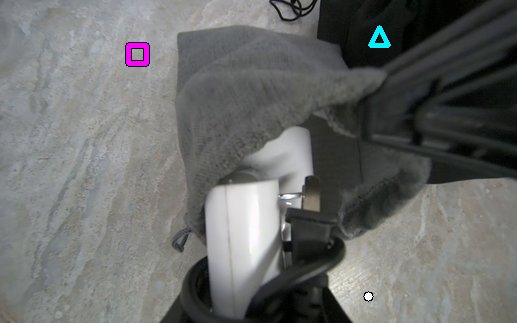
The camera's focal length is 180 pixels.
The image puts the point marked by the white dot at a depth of 20.1 centimetres.
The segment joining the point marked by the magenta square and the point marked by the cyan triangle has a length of 28.2 centimetres.
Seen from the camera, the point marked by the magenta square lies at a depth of 23.8 centimetres.
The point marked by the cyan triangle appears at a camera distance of 17.4 centimetres.
